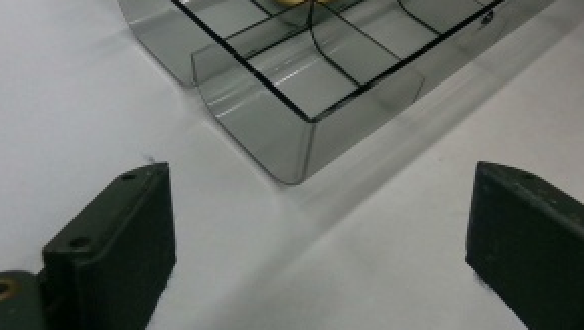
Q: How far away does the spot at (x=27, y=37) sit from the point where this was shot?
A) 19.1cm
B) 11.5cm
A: A
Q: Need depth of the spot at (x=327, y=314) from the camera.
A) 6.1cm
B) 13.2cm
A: B
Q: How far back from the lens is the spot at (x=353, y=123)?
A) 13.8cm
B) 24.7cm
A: A
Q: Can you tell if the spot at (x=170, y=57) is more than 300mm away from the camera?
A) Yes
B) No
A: B
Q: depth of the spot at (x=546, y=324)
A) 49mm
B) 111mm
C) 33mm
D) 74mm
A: D
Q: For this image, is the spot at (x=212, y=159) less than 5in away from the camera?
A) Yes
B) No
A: B
